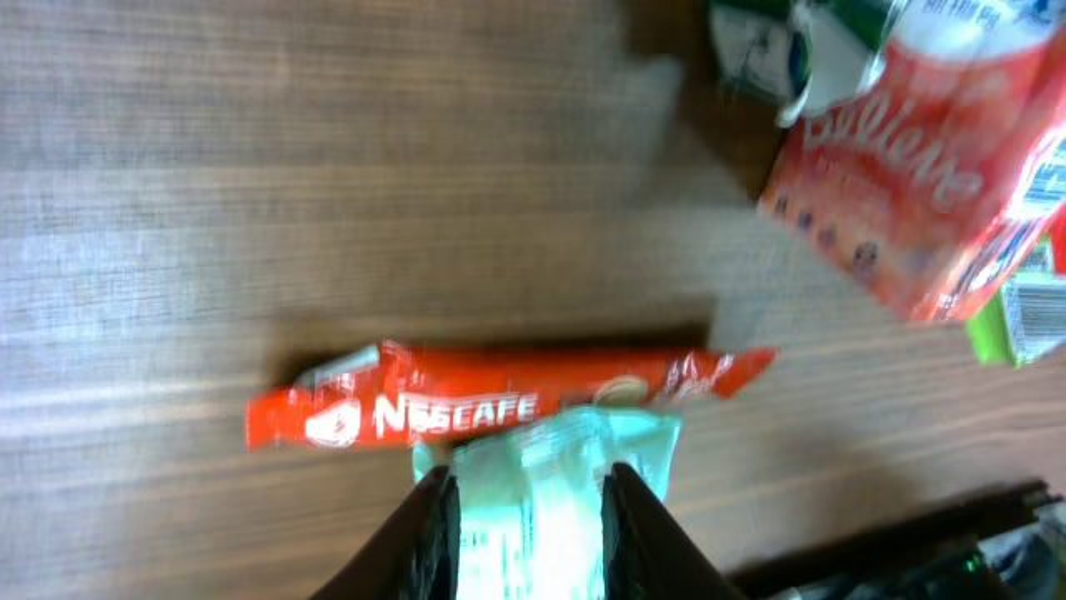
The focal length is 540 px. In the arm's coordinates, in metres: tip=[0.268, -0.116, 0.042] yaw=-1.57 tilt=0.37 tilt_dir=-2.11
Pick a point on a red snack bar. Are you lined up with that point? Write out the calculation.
Red snack bar: at (402, 394)
Spot straight below the gripper: (460, 302)
Offset right in the picture ≈ -0.019 m
Offset up in the picture ≈ -0.019 m
Picture right, in the arm's axes = (cos(yaw), sin(yaw)) = (cos(-1.57), sin(-1.57)) = (0.001, -1.000)
Picture up, in the arm's axes = (-sin(yaw), cos(yaw)) = (1.000, 0.001)
Move = offset right × picture right + offset up × picture up = -0.019 × (0.001, -1.000) + (-0.019) × (1.000, 0.001) = (-0.019, 0.019) m
New position = tip + move = (0.268, -0.116) + (-0.019, 0.019) = (0.249, -0.097) m
Length of the move = √((-0.019)² + 0.019²) = 0.027 m
Lined up (within 0.02 m)? 0.027 ≥ 0.02, so no
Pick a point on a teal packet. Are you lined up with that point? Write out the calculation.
Teal packet: at (563, 455)
Spot straight below the gripper: (460, 302)
Offset right in the picture ≈ 0.023 m
Offset up in the picture ≈ -0.046 m
Picture right, in the arm's axes = (cos(yaw), sin(yaw)) = (cos(-1.57), sin(-1.57)) = (0.001, -1.000)
Picture up, in the arm's axes = (-sin(yaw), cos(yaw)) = (1.000, 0.001)
Move = offset right × picture right + offset up × picture up = 0.023 × (0.001, -1.000) + (-0.046) × (1.000, 0.001) = (-0.046, -0.023) m
New position = tip + move = (0.268, -0.116) + (-0.046, -0.023) = (0.222, -0.139) m
Length of the move = √((-0.046)² + (-0.023)²) = 0.051 m
Lined up (within 0.02 m)? 0.051 ≥ 0.02, so no
